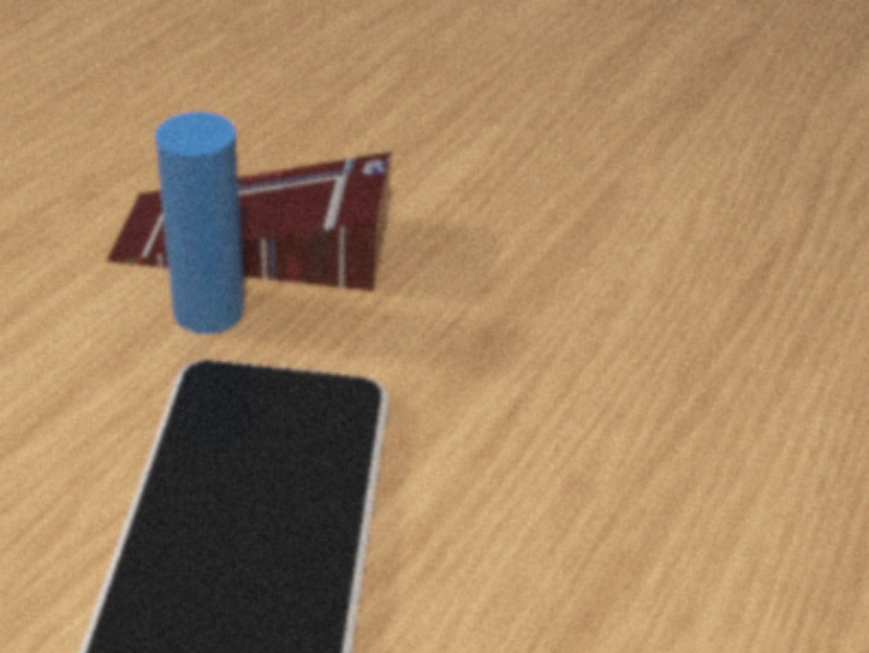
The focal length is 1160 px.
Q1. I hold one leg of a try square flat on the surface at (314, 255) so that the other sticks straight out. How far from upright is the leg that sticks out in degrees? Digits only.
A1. 90

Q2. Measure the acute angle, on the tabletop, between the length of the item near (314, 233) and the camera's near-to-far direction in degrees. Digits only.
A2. 88

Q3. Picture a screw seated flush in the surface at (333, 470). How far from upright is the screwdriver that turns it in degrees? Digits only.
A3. 0

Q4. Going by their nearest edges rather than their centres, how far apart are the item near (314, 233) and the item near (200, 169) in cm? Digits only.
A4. 0.7

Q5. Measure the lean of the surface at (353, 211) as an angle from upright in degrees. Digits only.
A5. 73

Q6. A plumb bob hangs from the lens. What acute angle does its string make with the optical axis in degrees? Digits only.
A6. 48

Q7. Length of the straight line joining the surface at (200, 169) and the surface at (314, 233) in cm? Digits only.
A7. 6.5

